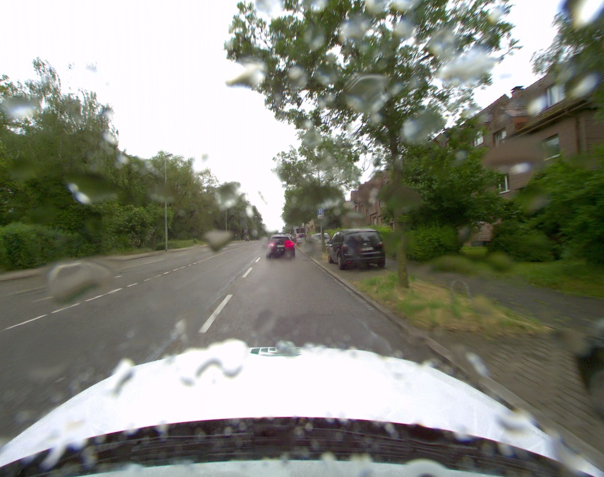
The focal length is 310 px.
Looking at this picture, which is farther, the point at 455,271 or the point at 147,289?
the point at 455,271

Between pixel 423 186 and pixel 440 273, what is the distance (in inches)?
228

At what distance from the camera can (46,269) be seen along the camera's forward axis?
1488 centimetres

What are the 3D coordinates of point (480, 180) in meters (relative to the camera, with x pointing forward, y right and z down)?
(12.65, 6.87, -2.26)

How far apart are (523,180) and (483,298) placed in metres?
15.1

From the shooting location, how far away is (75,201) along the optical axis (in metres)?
19.1

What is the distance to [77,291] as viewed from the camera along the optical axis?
8.12 meters

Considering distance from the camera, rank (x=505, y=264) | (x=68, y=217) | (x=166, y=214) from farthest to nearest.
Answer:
(x=166, y=214), (x=68, y=217), (x=505, y=264)

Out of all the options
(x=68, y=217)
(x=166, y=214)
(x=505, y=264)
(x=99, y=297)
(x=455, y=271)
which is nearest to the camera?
(x=99, y=297)

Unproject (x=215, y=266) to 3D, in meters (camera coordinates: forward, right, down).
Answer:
(14.37, -4.22, 1.32)

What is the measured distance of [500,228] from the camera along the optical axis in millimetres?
13241

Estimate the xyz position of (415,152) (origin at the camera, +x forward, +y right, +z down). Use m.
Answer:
(8.14, 2.85, -2.20)

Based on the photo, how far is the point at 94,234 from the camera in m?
20.9

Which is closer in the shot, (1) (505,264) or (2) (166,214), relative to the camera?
(1) (505,264)

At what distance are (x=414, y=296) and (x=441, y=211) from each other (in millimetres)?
8202

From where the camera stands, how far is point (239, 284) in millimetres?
9210

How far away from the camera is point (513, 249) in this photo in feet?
41.9

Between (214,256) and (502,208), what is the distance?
52.9ft

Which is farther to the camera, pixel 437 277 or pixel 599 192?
pixel 437 277

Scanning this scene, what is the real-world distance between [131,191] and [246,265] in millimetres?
25744

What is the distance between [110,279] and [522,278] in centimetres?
1294

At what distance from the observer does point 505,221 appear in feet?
44.0

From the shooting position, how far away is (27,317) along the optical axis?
5387 millimetres
